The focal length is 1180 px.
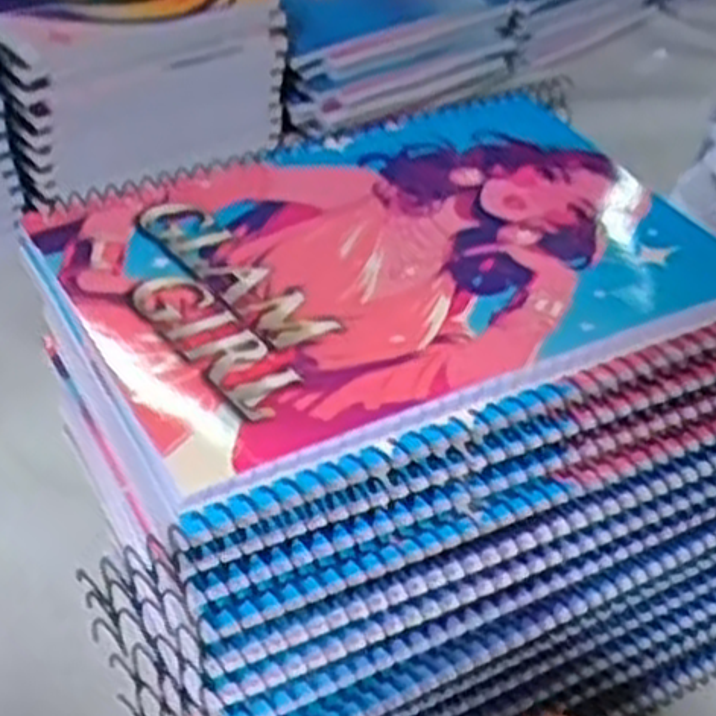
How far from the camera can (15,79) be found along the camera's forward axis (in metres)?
0.614

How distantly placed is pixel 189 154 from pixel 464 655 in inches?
15.99

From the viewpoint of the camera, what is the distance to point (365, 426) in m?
0.314

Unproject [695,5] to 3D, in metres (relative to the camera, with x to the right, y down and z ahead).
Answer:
(0.268, -0.279, 0.934)

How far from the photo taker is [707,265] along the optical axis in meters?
0.375

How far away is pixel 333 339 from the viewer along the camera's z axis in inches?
13.44

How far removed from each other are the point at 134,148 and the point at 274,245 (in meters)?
0.308

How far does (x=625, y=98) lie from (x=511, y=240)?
0.513 m

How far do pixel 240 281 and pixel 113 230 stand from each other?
0.169 feet

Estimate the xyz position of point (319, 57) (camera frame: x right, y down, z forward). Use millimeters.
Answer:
(-22, -181, 722)

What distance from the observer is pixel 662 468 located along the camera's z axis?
0.368 metres

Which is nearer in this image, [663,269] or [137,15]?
[663,269]

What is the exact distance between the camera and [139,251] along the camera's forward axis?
1.232 ft

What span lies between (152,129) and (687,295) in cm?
38.6

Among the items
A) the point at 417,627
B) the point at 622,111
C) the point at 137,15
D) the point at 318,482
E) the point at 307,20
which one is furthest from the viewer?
the point at 622,111

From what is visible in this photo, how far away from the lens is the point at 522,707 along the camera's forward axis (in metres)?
0.388

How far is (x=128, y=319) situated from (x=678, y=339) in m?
0.163

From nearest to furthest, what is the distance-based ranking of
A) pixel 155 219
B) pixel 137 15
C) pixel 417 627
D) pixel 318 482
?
pixel 318 482, pixel 417 627, pixel 155 219, pixel 137 15

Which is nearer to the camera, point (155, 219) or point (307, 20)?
point (155, 219)

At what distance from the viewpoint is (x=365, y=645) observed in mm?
342

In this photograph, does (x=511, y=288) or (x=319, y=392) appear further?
(x=511, y=288)

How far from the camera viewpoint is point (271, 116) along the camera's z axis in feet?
2.333

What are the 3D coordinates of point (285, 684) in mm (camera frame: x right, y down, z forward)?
(-21, 93, 334)
